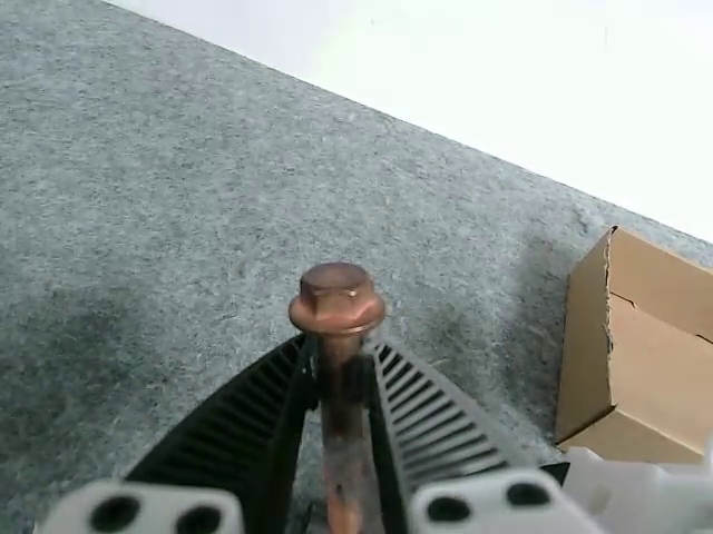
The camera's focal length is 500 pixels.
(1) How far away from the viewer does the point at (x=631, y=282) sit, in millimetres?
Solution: 359 millimetres.
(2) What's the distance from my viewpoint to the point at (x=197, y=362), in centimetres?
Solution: 24.5 centimetres.
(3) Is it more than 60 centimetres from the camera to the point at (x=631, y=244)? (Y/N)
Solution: N.
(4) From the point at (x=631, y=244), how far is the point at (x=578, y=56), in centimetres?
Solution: 15.0 centimetres.
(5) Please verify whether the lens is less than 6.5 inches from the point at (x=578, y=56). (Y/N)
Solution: N.
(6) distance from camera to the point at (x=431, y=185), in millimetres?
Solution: 398 millimetres.
